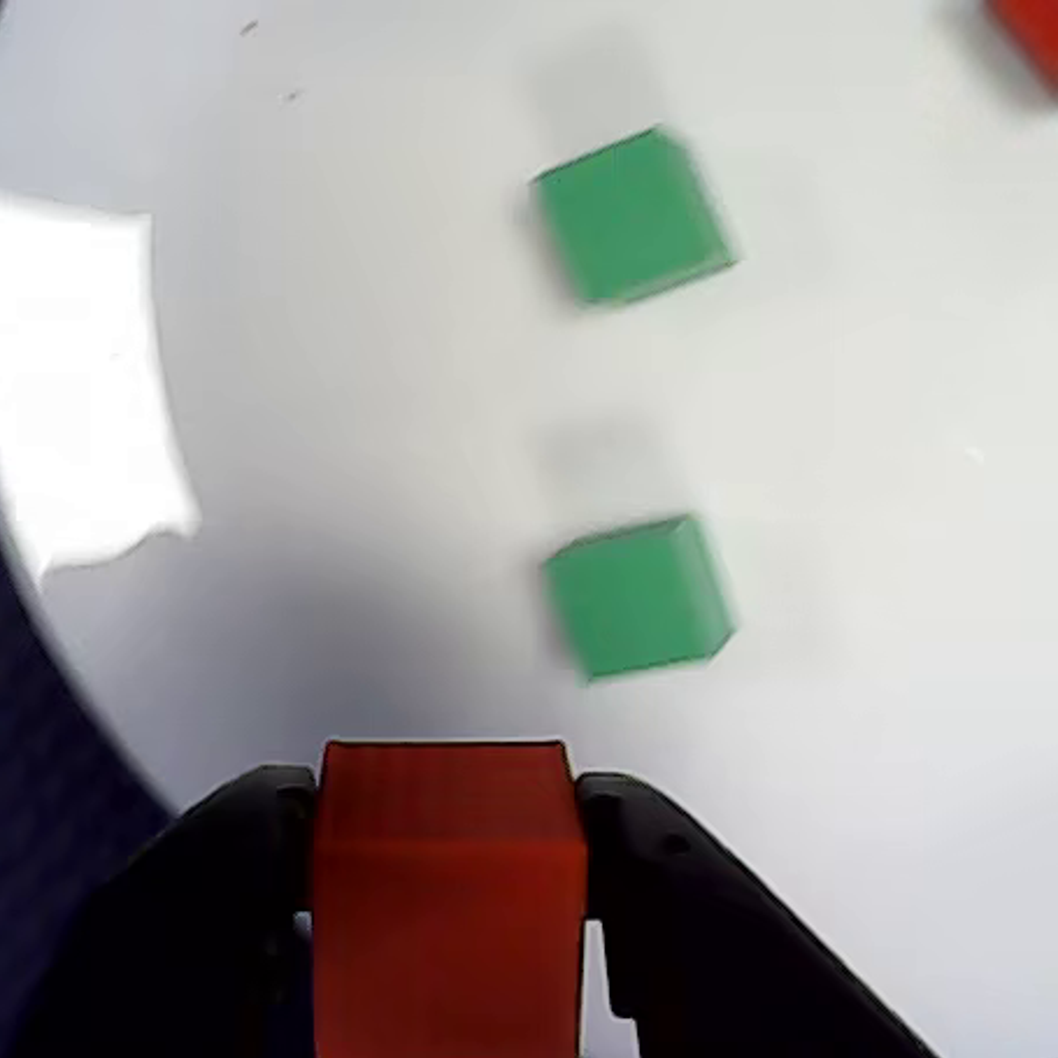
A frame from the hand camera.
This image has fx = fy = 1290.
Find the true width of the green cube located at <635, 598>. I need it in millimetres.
26 mm

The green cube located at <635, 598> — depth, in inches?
7.9 in

